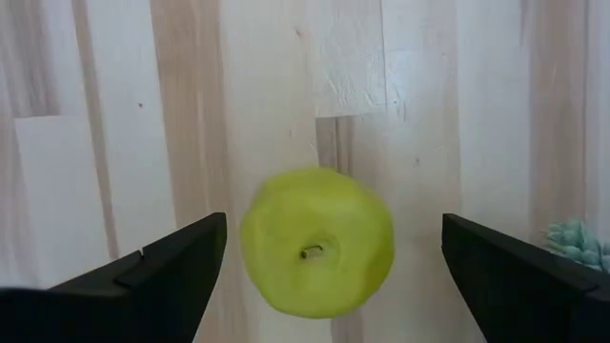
straight-line distance the round yellow-green apple seen at (316,242) to pixel (540,241) ... 0.163 m.
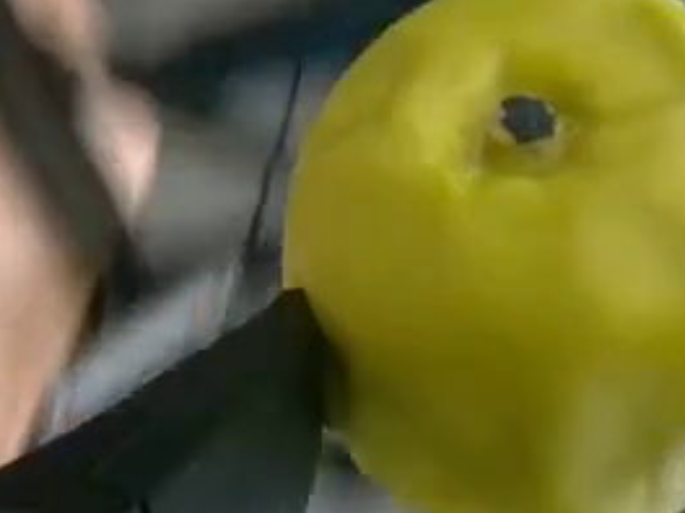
straight-line distance the apple seen at (553,250) to pixel (434,317) ... 0.015 m.
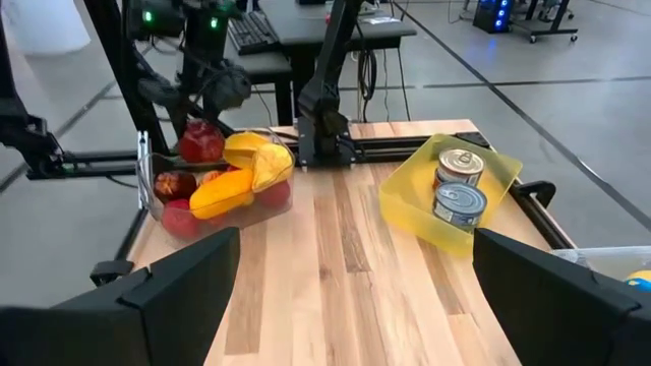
straight-line distance the fruit bin seen at (154,188) to pixel (433,130) ... 0.669 m.
